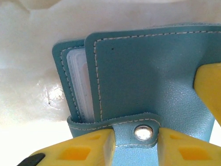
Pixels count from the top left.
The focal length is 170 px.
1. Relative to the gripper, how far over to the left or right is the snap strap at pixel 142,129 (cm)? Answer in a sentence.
The lateral shift required before the jaws line up with the snap strap at pixel 142,129 is 0.4 cm to the right.
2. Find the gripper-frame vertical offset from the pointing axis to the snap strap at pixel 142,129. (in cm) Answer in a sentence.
Looking through the wrist camera, the vertical separation between the gripper's forward line and the snap strap at pixel 142,129 is 1.0 cm up.
